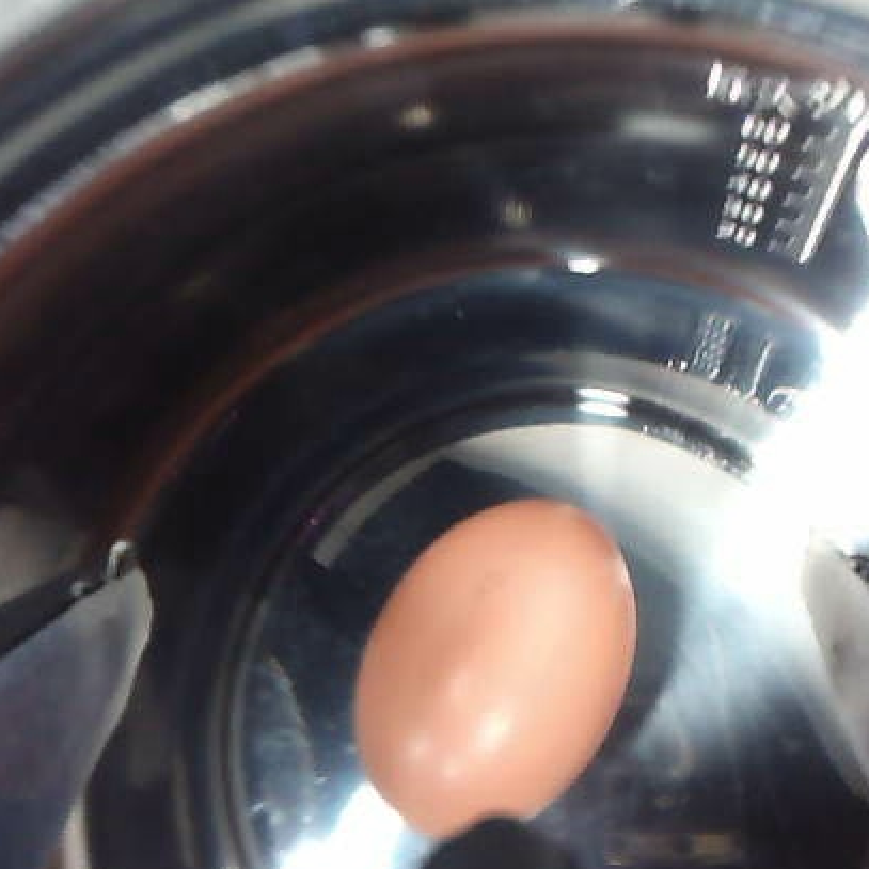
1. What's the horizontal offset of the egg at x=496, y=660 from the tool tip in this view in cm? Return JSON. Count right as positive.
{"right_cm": 0.2}
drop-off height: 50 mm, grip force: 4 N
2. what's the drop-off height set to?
50 mm
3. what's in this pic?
A wrist camera view looking down into a shiny metal container with a single brown egg at the bottom, with gripper parts at the edges.
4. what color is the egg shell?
The egg is a light orange-brown.
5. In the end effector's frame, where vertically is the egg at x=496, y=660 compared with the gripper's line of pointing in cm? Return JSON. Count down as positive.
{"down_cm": 2.0}
